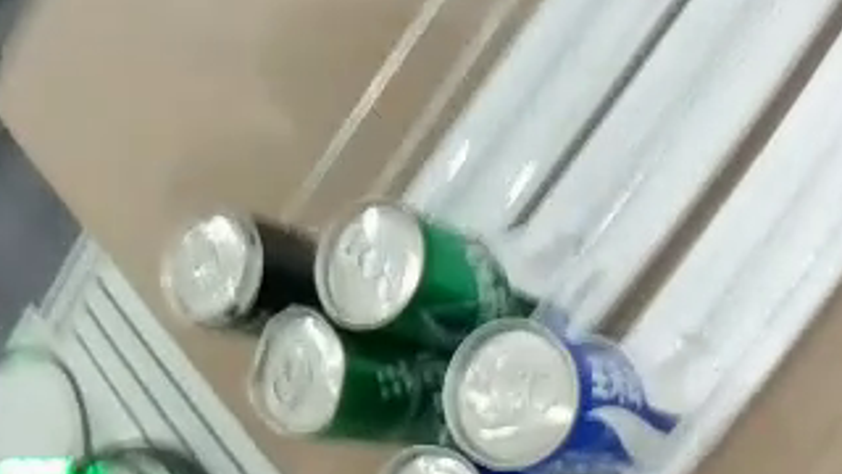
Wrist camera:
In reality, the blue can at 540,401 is 5 centimeters wide.
